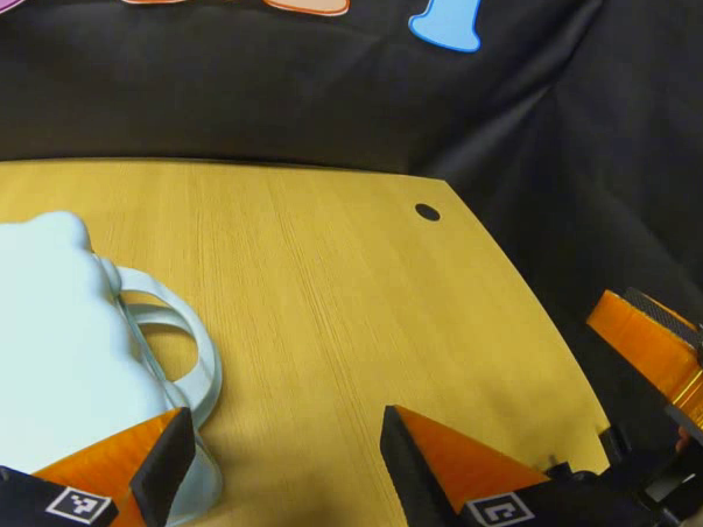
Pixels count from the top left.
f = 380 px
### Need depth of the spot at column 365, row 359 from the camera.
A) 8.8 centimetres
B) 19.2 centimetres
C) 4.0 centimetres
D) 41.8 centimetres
D

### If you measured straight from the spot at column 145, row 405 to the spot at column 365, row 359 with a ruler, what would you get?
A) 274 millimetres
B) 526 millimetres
A

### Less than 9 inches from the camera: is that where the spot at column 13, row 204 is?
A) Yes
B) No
B

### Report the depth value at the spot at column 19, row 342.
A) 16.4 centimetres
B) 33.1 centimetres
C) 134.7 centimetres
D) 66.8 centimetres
A

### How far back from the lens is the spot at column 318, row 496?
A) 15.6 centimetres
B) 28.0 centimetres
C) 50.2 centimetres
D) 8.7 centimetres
B

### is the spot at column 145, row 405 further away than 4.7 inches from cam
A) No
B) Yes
B

